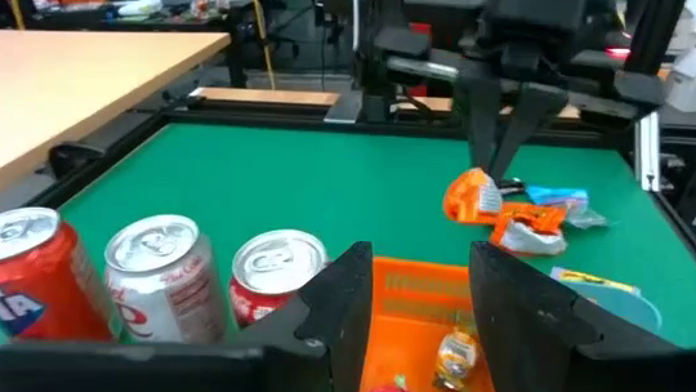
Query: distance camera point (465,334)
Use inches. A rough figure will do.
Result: 13in
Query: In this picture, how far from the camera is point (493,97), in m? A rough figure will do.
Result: 0.26m
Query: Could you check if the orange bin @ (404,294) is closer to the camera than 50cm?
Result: yes
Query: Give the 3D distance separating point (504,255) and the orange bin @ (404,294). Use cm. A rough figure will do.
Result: 27cm
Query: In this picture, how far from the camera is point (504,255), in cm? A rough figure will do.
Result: 9cm
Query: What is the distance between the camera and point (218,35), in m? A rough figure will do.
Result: 1.13m
